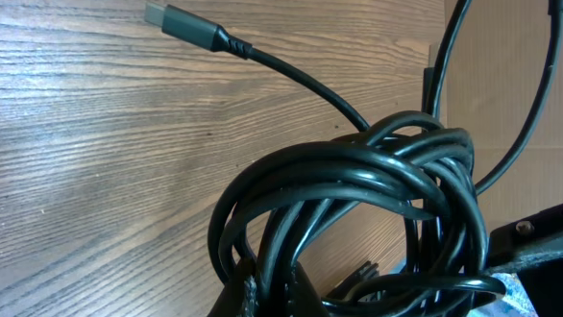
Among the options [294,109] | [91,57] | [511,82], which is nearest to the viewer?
[91,57]

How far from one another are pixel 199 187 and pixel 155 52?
12.9 cm

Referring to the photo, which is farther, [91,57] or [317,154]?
[91,57]

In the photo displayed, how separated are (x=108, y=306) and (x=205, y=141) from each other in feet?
0.538

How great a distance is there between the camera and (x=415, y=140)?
0.313 ft

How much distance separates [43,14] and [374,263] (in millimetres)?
530

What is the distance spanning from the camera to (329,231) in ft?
1.482

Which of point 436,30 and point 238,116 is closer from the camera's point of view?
point 238,116

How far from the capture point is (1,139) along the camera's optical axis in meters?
0.200

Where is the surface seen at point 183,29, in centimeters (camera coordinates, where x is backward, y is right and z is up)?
(-12.8, -4.0, 5.3)

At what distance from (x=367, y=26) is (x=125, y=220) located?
44.7 centimetres

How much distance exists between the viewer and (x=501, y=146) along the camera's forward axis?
0.707 m

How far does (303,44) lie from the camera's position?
15.68 inches

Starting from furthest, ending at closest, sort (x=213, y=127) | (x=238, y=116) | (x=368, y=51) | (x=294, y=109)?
(x=368, y=51), (x=294, y=109), (x=238, y=116), (x=213, y=127)

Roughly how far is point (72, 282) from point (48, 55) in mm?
168

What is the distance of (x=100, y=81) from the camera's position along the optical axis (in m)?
0.239

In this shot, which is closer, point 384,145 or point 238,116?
point 384,145

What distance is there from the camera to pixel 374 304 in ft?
0.376

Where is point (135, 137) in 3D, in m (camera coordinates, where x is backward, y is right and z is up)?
(-0.260, -0.122, 0.017)

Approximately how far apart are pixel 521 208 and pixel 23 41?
891 millimetres

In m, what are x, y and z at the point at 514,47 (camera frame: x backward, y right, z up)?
(-0.658, 0.485, 0.231)

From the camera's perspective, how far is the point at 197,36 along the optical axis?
0.129 metres

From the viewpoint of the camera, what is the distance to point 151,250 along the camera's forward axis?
272mm
